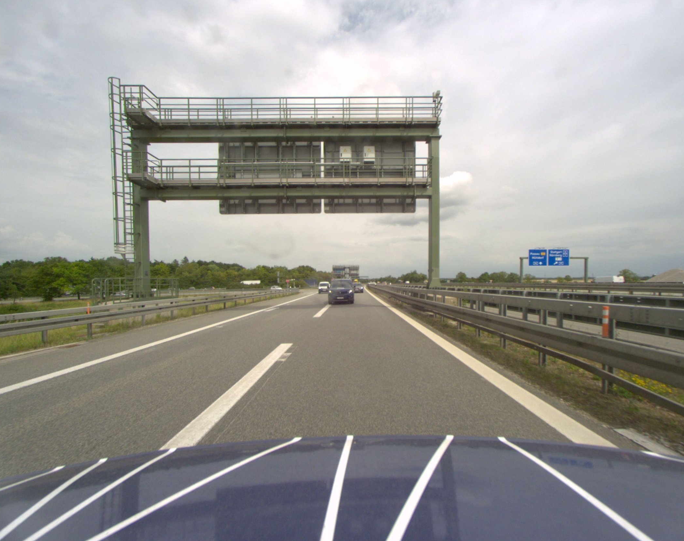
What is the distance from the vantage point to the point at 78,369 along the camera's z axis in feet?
20.5

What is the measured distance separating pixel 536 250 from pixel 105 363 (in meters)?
81.2

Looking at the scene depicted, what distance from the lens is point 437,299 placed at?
1255 centimetres

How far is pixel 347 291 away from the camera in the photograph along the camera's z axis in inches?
798

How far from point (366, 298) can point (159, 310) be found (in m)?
17.5

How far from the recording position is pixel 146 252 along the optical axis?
1518cm

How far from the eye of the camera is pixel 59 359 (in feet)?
23.9

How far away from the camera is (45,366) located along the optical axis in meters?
6.67

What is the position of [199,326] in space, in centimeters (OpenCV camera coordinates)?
(-595, 238, 1249)

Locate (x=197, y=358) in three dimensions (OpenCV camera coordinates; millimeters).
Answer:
(-3349, 2043, 6861)

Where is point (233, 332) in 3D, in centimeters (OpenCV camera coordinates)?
(-385, 223, 1056)

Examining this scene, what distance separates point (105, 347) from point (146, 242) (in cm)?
808

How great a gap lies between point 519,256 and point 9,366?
80940 millimetres

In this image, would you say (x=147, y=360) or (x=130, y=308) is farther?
(x=130, y=308)

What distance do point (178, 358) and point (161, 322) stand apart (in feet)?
28.9

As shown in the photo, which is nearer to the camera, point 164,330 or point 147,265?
point 164,330

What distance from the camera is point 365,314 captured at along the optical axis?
14480 millimetres

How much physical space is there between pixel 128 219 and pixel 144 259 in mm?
1995

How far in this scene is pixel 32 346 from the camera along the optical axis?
30.5 ft

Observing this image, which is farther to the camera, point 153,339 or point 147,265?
point 147,265

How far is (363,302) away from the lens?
73.5 feet

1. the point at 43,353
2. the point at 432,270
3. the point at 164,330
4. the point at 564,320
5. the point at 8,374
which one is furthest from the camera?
the point at 432,270

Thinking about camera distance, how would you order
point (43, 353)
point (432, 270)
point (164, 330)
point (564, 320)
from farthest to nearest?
1. point (432, 270)
2. point (164, 330)
3. point (43, 353)
4. point (564, 320)
